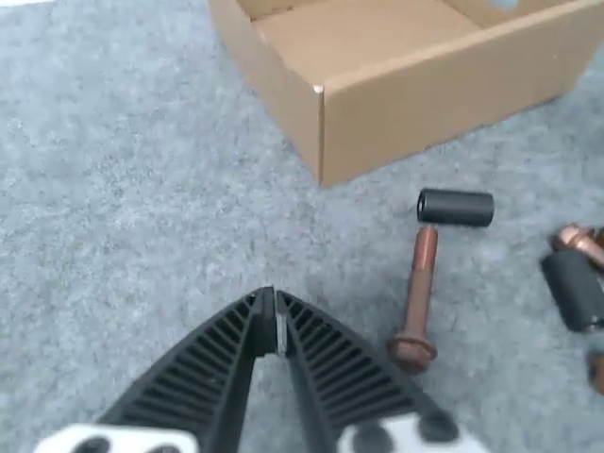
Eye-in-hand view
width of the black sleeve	1.8 cm
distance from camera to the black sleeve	21.2 cm
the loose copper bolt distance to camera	19.0 cm
